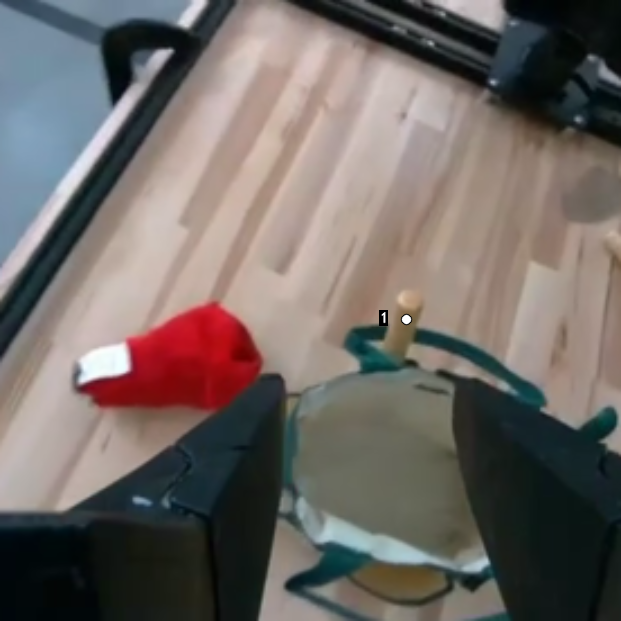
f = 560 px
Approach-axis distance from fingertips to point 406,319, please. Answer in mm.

230 mm.

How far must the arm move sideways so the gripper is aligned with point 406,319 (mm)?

41 mm to the right.

